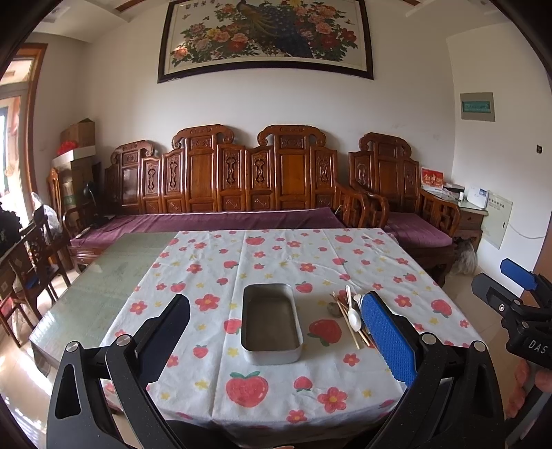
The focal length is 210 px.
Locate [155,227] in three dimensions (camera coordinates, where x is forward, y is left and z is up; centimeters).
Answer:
(130.2, 82.9, 5.0)

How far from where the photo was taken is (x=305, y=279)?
0.646 m

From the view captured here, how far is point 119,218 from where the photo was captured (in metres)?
1.485

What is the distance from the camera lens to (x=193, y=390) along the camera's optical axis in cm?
30.5

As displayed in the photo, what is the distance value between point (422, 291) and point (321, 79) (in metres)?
1.617

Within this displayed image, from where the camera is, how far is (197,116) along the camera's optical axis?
143.4 cm

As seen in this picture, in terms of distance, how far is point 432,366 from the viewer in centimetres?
4.8

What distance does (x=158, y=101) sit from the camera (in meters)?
1.339

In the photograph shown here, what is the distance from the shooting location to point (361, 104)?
140.6 cm

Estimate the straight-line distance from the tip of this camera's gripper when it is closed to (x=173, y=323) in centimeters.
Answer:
6.5

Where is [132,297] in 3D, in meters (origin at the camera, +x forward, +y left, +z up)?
(0.527, 0.444, -0.193)

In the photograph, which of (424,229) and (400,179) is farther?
(400,179)

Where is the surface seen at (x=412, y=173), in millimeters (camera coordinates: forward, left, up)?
(1539, -1209, 546)

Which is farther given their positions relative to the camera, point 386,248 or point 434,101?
point 434,101

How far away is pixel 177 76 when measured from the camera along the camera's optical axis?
1250 mm

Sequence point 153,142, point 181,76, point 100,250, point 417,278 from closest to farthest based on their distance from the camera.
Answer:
point 417,278
point 100,250
point 181,76
point 153,142

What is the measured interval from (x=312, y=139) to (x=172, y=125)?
1.153 m

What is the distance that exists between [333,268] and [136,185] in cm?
174.2

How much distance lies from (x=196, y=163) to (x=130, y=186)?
0.682m

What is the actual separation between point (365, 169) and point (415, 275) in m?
1.164

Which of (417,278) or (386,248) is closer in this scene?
(417,278)

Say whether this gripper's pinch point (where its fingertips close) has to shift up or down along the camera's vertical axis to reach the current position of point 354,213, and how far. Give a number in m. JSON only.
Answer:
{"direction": "up", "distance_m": 0.161}

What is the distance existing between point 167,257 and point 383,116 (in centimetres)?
186.3

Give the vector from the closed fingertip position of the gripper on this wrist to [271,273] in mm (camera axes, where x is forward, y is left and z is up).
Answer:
(549, 14, -88)

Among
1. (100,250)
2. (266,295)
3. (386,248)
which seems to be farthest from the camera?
(100,250)

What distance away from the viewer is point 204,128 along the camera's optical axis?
1.444m

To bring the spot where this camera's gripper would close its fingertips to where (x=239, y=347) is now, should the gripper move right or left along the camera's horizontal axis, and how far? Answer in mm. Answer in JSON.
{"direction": "left", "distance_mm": 78}
